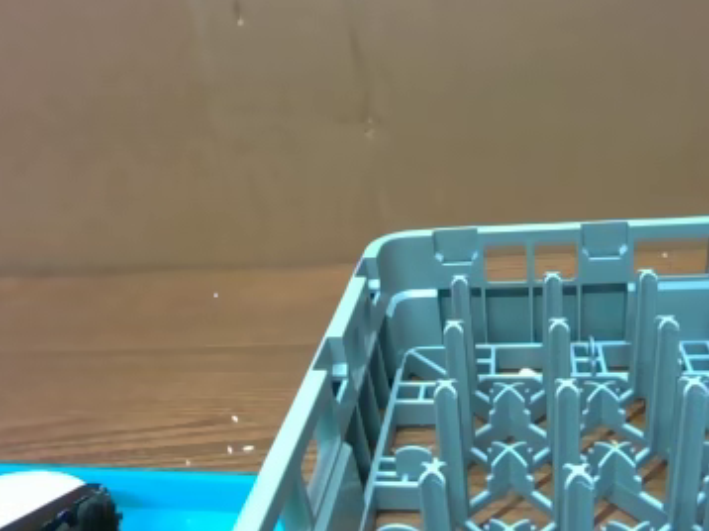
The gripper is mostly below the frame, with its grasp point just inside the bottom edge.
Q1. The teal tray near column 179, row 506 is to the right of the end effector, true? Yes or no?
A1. No

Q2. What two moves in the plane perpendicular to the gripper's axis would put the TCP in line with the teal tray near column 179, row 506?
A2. 13.6 cm to the left, 18.8 cm down

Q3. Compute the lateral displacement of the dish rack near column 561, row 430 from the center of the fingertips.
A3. 6.0 cm to the right

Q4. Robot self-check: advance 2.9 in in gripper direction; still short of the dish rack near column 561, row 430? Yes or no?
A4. Yes

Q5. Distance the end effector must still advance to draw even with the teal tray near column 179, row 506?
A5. Around 20.1 cm

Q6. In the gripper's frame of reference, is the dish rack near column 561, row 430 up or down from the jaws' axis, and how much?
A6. 10.3 cm down

